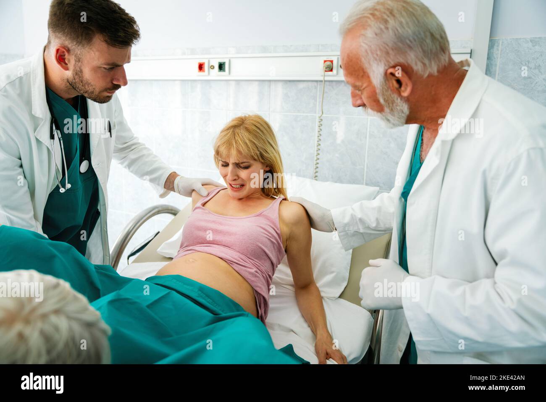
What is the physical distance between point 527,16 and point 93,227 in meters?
2.31

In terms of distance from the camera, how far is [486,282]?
976 mm

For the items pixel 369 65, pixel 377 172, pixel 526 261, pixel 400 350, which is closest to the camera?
pixel 526 261

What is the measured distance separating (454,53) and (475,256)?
1.27 meters

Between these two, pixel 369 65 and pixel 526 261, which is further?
pixel 369 65

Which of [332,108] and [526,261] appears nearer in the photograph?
[526,261]

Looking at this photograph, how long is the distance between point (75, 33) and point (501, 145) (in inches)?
57.2

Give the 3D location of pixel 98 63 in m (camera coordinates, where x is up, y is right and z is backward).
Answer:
(0.52, -0.65, -1.45)

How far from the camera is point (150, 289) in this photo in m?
1.24

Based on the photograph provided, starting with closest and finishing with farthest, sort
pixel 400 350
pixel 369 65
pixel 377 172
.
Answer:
pixel 369 65 → pixel 400 350 → pixel 377 172

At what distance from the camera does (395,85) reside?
1.06 meters

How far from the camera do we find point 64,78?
1525 millimetres

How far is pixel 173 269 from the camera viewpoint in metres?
1.48

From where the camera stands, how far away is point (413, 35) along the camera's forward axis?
98cm

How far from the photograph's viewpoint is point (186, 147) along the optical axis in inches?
110

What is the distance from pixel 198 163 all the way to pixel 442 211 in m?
2.00

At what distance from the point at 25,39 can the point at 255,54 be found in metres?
2.10

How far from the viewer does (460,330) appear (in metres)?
0.98

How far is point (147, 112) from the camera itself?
2.88 meters

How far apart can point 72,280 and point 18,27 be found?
9.69ft

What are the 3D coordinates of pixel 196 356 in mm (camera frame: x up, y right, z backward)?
(-350, -173, -868)

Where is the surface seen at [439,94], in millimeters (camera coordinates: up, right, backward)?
(302, 472, -1093)

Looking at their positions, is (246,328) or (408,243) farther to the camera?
(408,243)
